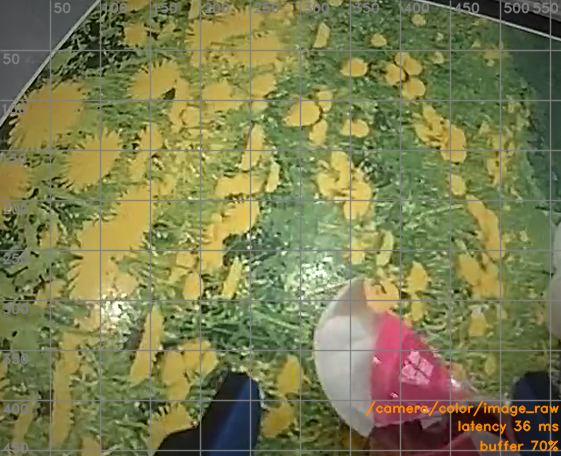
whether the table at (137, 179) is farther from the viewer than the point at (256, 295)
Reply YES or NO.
YES
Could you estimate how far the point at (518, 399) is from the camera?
10.2 centimeters
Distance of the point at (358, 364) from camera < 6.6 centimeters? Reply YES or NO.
NO
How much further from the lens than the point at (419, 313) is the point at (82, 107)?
4.8 centimeters
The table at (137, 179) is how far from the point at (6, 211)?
5.0 centimeters
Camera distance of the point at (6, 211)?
17.2 centimeters
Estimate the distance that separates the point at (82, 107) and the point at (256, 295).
11.3 centimeters
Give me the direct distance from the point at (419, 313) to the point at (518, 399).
5.9 centimeters
